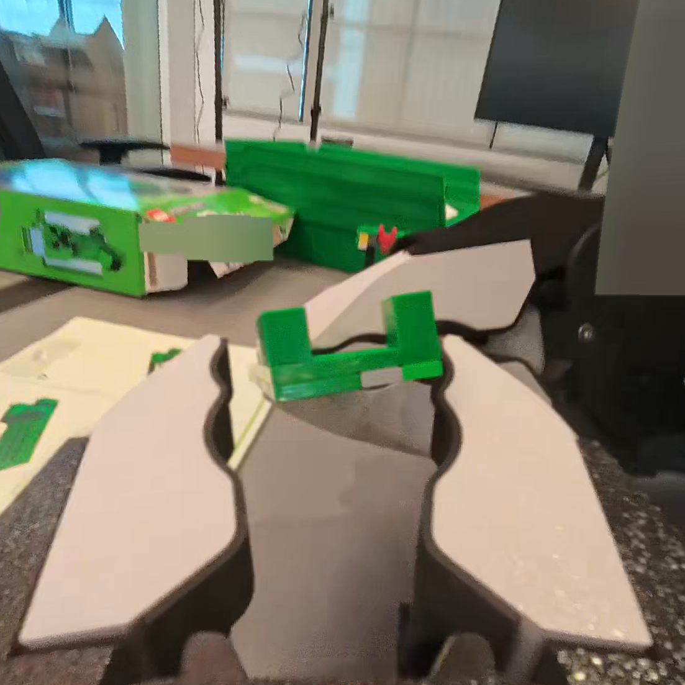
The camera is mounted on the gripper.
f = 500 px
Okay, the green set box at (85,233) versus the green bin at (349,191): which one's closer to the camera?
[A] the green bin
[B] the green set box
B
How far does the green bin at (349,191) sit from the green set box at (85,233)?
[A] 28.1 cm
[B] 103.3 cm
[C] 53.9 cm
A
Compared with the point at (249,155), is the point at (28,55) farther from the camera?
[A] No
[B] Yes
B
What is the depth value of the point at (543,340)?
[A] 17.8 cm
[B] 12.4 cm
A
